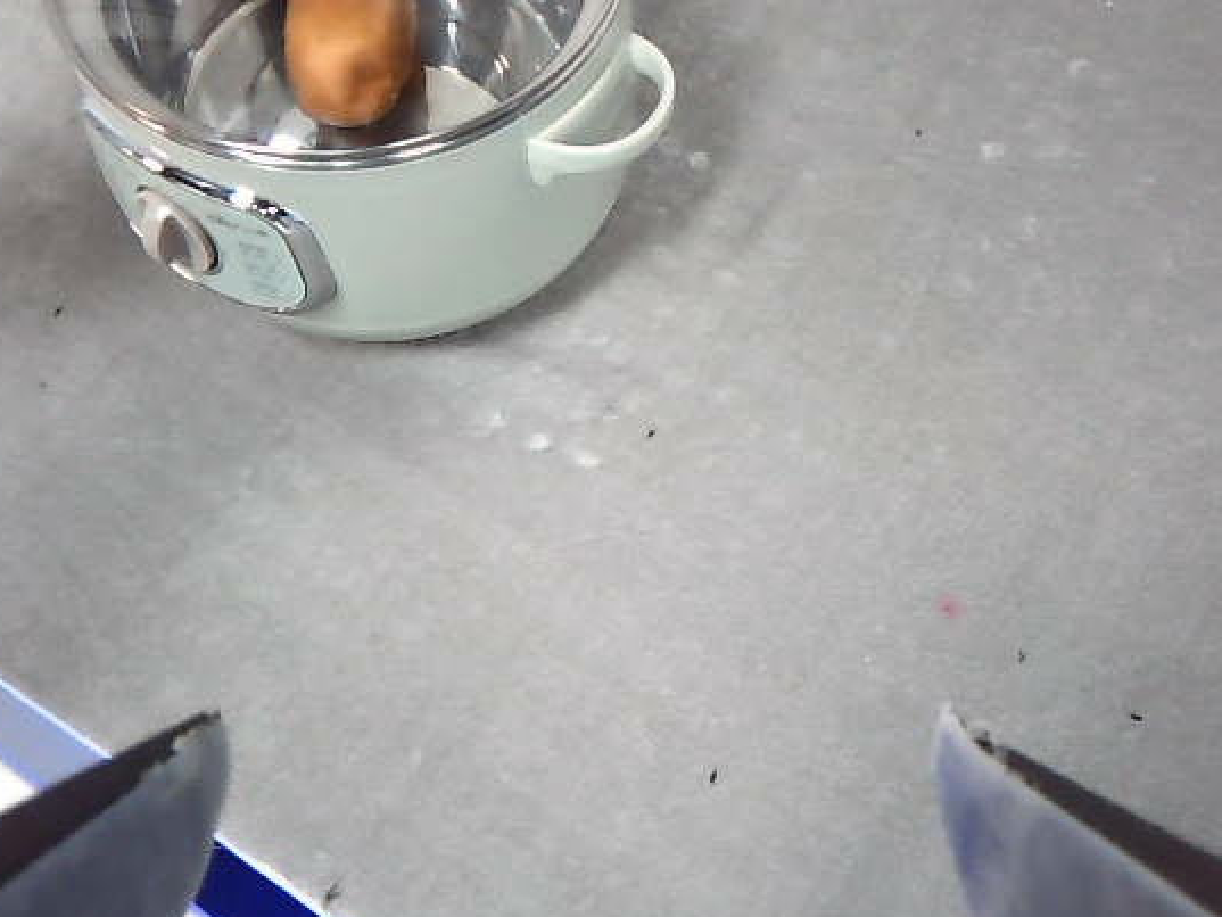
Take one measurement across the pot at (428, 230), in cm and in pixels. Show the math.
Real size: about 22.5 cm
Edge pixels: (101, 171), (626, 171)
Apparent size = 626 - 101 = 525 px
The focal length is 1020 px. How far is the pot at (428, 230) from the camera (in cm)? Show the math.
Distance from the camera = focal length * real size / apparent size = 1020 * 22.5 / 525 = 43.7 cm
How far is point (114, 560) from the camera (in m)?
0.467
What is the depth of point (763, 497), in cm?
48.5
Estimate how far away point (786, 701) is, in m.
0.448
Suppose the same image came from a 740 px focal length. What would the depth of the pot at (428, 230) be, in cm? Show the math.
Distance from the camera = focal length * real size / apparent size = 740 * 22.5 / 525 = 31.7 cm
